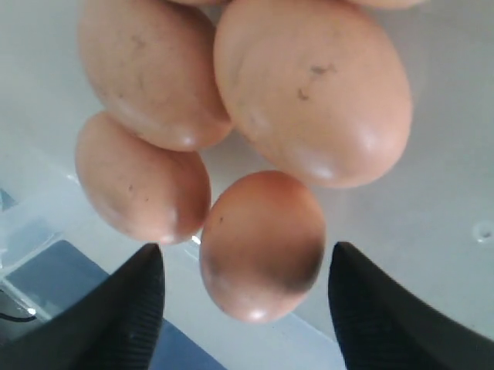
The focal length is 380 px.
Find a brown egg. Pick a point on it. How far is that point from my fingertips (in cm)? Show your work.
Where the fingertips would meet: at (243, 270), depth: about 12.0 cm
Brown egg: at (265, 231), depth: about 11.2 cm
Forward = object depth - fingertip depth = 11.2 - 12.0 = -0.8 cm
Right of the fingertips: about 0.6 cm
Down from the fingertips: about -1.4 cm
Straight-line distance = sqrt(forward^2 + right^2 + down^2) = sqrt((-0.8)^2 + 0.6^2 + (-1.4)^2) = 1.7 cm
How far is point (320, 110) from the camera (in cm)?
8.3
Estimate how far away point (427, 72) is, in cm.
11.2
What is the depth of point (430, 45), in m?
0.108
